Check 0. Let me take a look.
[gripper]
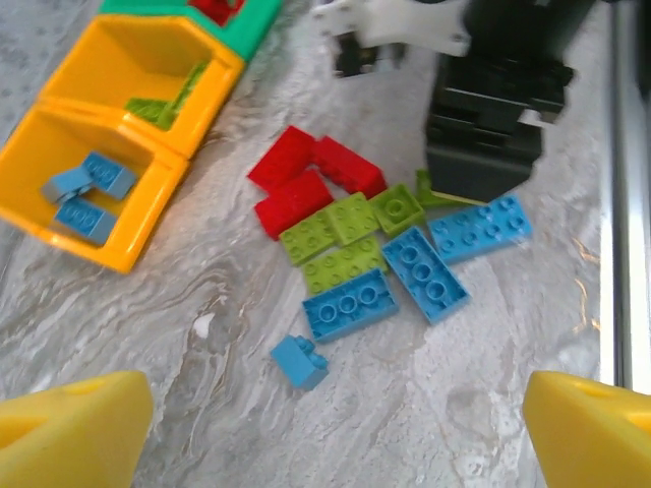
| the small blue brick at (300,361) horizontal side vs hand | left |
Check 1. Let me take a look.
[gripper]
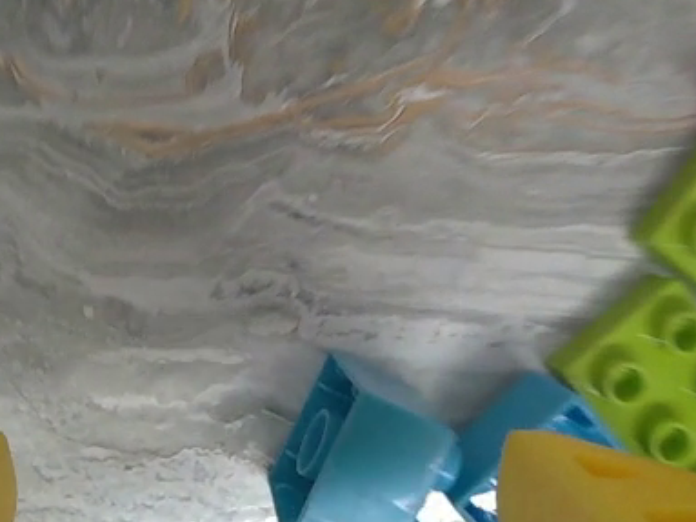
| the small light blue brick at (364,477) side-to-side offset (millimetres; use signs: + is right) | +19 |
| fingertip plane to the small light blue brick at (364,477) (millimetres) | 22 |
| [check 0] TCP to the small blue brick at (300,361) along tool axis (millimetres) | 141 |
